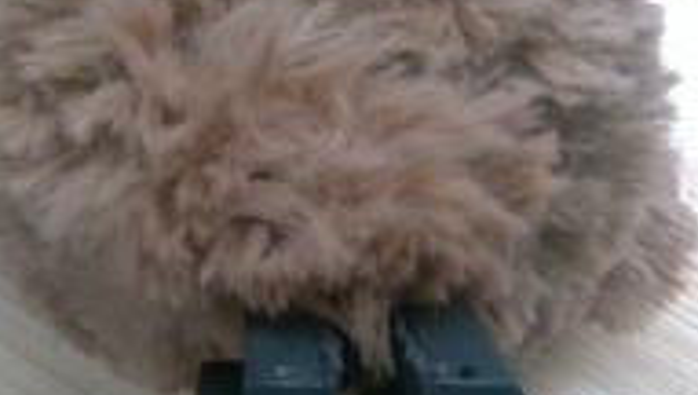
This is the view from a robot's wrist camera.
Depth of the spot at pixel (531,122) from the viewer?

Its depth is about 3.9 inches.

Along the viewing direction, how far away is the spot at pixel (42,89)?

Approximately 3.7 inches.

Report the depth value at the spot at pixel (634,45).

It's 4.1 inches away.

Check whether the distance from the camera to the spot at pixel (389,56) exceeds 8 inches.

nope

distance camera the spot at pixel (692,56)

Approximately 9.8 inches.

camera to the spot at pixel (465,78) distance pls

It's roughly 3.9 inches from the lens.

Please report the distance between the lens and the spot at pixel (367,261).

Estimated at 3.5 inches.

Measure how far the spot at pixel (692,56) and the spot at pixel (42,89) are from each other.

Somewhere around 8.2 inches.

